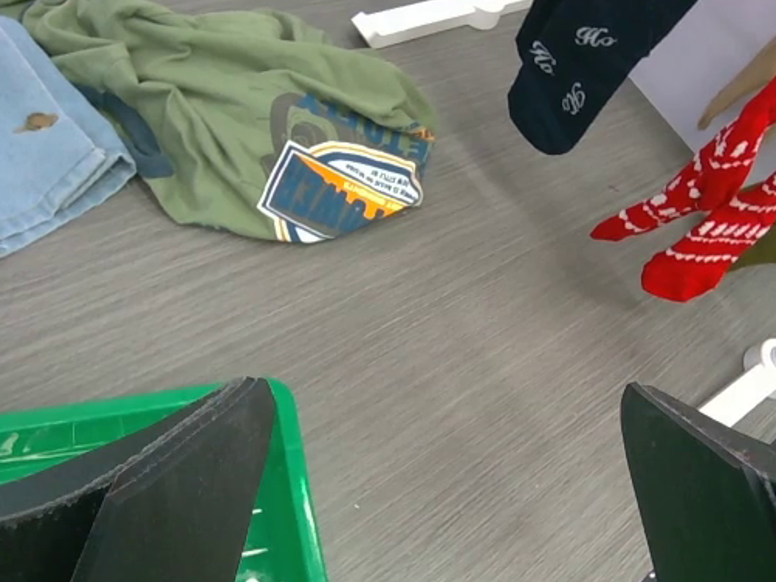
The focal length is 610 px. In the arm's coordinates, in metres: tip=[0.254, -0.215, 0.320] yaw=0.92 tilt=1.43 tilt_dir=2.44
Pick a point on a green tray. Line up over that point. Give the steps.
Green tray: pixel (296, 564)
Going straight down, the gripper lands at: (311, 558)
Offset right in the image ≈ -0.006 m
Offset up in the image ≈ -0.001 m
Image right, in the arm's axes = (cos(yaw), sin(yaw)) = (cos(0.92), sin(0.92)) = (0.606, 0.796)
Image up, in the arm's axes = (-sin(yaw), cos(yaw)) = (-0.796, 0.606)
Move = offset right × image right + offset up × image up = -0.006 × (0.606, 0.796) + (-0.001) × (-0.796, 0.606) = (-0.003, -0.005) m
Goal = tip + move = (0.254, -0.215) + (-0.003, -0.005) = (0.251, -0.220) m
Length of the move = √((-0.003)² + (-0.005)²) = 0.006 m
Lined up before the move (within 0.02 m)? 0.006 < 0.02, so yes
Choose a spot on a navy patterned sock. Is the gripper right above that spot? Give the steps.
Navy patterned sock: pixel (590, 30)
Going straight down, the gripper lands at: (311, 558)
Offset right in the image ≈ 0.142 m
Offset up in the image ≈ 0.350 m
Image right, in the arm's axes = (cos(yaw), sin(yaw)) = (cos(0.92), sin(0.92)) = (0.606, 0.796)
Image up, in the arm's axes = (-sin(yaw), cos(yaw)) = (-0.796, 0.606)
Move = offset right × image right + offset up × image up = 0.142 × (0.606, 0.796) + 0.350 × (-0.796, 0.606) = (-0.193, 0.325) m
Goal = tip + move = (0.254, -0.215) + (-0.193, 0.325) = (0.061, 0.110) m
Length of the move = √((-0.193)² + 0.325²) = 0.378 m
Lined up (within 0.02 m)? 0.378 ≥ 0.02, so no
